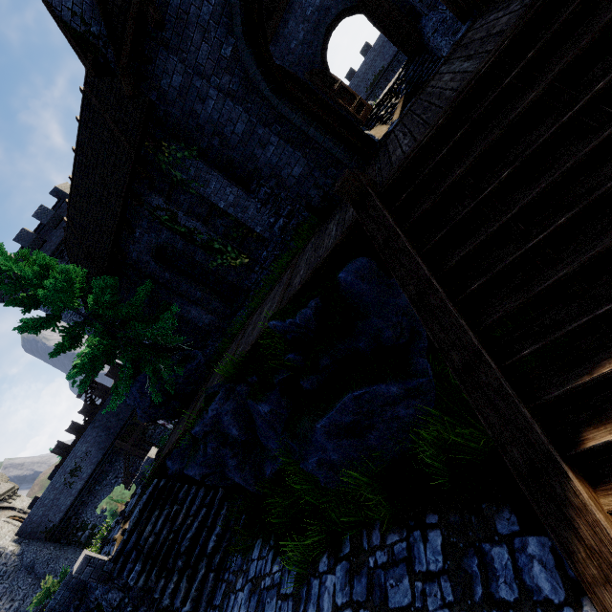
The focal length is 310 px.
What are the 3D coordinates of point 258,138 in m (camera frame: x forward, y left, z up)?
(6.66, 1.03, 3.65)

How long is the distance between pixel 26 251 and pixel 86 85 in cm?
624

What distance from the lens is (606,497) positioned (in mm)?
2174

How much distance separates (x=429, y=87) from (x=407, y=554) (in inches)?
278

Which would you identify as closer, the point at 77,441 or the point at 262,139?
the point at 262,139

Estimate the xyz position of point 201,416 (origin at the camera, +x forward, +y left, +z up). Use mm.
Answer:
(6285, 2151, -2269)

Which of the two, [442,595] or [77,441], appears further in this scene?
[77,441]

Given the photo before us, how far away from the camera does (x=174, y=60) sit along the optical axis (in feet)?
19.9

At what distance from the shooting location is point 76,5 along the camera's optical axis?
580 cm

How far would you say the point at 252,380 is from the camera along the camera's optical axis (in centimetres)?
605

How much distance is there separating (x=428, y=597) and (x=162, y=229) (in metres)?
12.7

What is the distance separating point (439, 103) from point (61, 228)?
109 feet

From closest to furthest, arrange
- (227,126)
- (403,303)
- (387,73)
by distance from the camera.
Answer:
1. (403,303)
2. (227,126)
3. (387,73)

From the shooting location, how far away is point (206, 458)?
6996mm

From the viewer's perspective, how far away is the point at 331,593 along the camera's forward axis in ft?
12.8

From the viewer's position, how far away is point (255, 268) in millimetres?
12039

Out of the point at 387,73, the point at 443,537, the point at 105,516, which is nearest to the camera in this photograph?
the point at 443,537

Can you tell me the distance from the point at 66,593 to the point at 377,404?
12.8 meters

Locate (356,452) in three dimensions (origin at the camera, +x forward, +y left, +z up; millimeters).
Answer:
(4152, -681, -1992)

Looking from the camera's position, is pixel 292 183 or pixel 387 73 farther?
pixel 387 73

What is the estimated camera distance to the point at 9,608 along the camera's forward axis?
970 inches

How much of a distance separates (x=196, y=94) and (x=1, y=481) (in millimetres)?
46640

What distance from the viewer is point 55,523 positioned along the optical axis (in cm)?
2780
